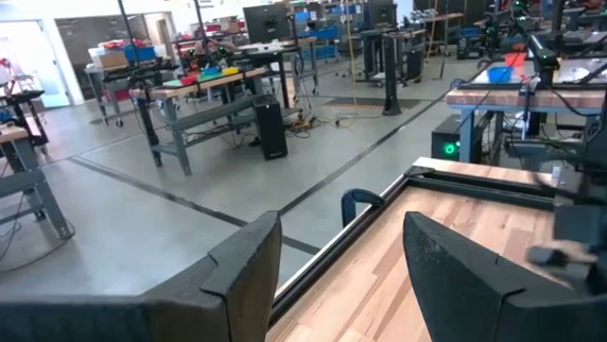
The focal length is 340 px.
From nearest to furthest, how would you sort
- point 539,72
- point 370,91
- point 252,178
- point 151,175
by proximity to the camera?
point 539,72 < point 252,178 < point 151,175 < point 370,91

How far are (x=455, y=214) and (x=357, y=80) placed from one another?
234.21 inches

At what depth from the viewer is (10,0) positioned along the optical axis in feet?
17.185

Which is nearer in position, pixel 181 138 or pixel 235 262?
pixel 235 262

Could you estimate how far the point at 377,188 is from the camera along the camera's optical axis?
2.743 meters

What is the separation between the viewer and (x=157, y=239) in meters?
2.527

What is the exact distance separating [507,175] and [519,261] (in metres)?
0.310

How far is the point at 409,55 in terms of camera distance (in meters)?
5.887

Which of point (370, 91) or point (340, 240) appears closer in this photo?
point (340, 240)

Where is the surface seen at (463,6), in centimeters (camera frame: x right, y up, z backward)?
(267.3, 274.6, -561.2)

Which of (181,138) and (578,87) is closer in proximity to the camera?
(578,87)

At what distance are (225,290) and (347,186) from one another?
2.824 m

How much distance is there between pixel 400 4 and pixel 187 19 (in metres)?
3.622

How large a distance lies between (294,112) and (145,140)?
2.149 m

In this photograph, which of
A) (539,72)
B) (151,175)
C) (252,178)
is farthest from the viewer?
(151,175)

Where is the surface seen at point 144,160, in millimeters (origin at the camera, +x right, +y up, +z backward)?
(-1913, 123, -4194)

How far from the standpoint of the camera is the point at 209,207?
2863 mm

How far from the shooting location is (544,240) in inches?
23.11

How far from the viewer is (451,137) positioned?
2.145 metres

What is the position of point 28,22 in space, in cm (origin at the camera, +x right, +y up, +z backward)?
(-428.4, 230.6, -542.1)

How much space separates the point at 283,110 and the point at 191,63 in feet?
5.226

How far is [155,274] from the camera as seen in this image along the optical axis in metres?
2.147

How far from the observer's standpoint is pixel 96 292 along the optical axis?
2070 millimetres
